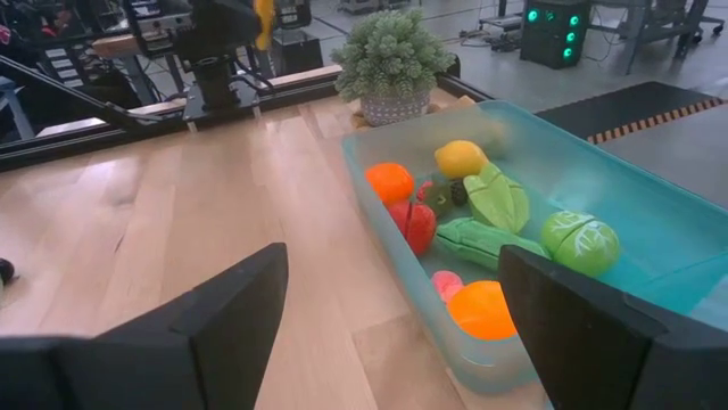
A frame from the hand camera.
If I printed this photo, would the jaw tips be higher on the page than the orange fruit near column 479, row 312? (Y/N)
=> Y
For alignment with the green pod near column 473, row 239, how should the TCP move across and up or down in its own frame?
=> 7.6 cm right, then 7.3 cm down
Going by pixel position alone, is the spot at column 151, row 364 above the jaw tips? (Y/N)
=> N
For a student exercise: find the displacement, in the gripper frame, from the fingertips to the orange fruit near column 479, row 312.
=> 5.7 cm right, then 7.9 cm down, then 8.2 cm forward
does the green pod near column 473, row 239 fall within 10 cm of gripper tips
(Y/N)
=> N
